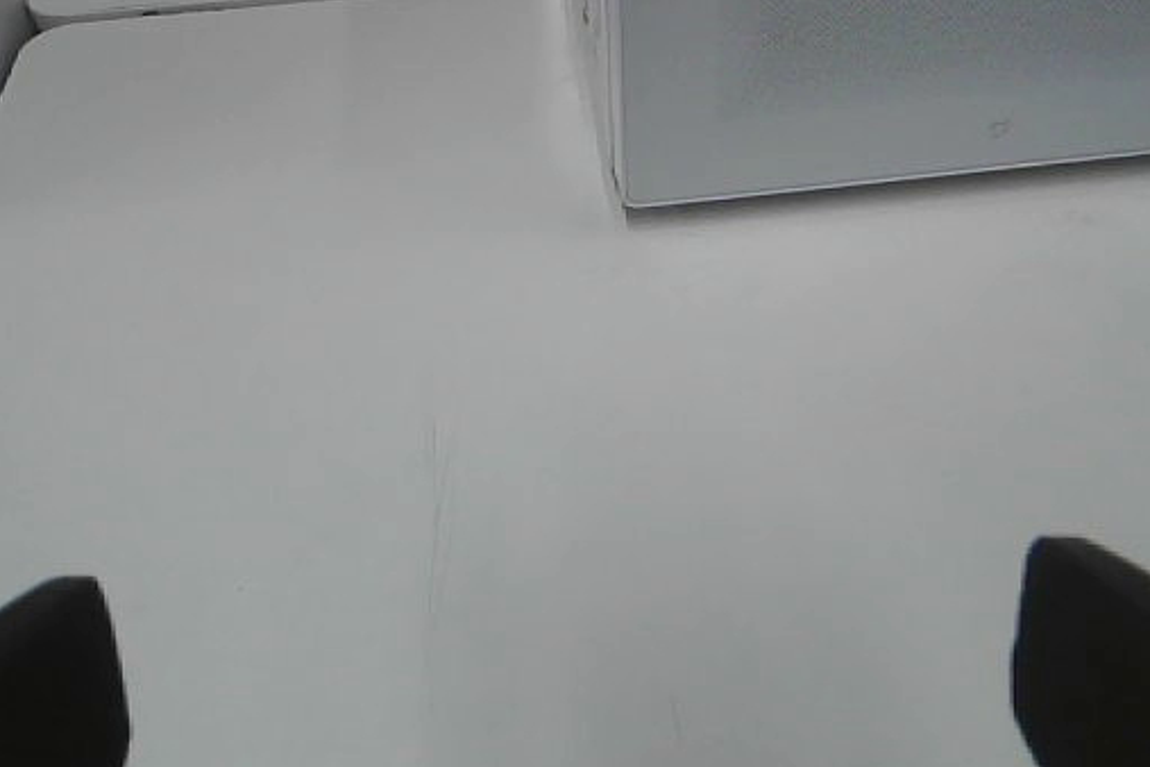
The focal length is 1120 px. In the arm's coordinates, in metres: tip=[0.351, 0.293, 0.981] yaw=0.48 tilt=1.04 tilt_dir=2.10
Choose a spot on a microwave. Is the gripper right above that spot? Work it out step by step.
Microwave: pixel (801, 28)
Spot straight below the gripper: below the image
Gap right in the image ~ 0.083 m
Gap up in the image ~ 0.328 m
Image right, in the arm's axes = (cos(yaw), sin(yaw)) = (cos(0.48), sin(0.48)) = (0.887, 0.462)
Image up, in the arm's axes = (-sin(yaw), cos(yaw)) = (-0.462, 0.887)
Move = gap right * image right + gap up * image up = 0.083 * (0.887, 0.462) + 0.328 * (-0.462, 0.887) = (-0.078, 0.329) m
Target = tip + move = (0.351, 0.293) + (-0.078, 0.329) = (0.273, 0.622) m
Length of the move = sqrt((-0.078)**2 + 0.329**2) = 0.338 m
Lined up (within 0.02 m)? 0.338 >= 0.02, so no
